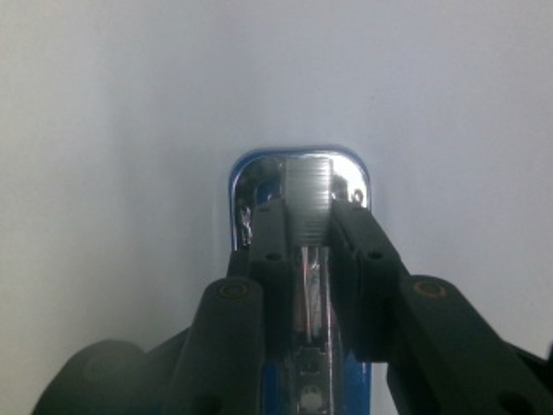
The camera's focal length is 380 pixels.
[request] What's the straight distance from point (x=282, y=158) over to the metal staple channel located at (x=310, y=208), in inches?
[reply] roughly 1.9 in
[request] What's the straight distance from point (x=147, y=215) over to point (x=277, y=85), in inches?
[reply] roughly 3.1 in
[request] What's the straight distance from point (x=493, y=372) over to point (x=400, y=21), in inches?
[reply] roughly 5.9 in
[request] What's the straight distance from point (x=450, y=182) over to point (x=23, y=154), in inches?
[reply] roughly 7.3 in
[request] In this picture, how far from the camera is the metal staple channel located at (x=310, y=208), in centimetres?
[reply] roughly 11.0 cm
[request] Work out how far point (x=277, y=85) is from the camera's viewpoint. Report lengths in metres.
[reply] roughly 0.161 m
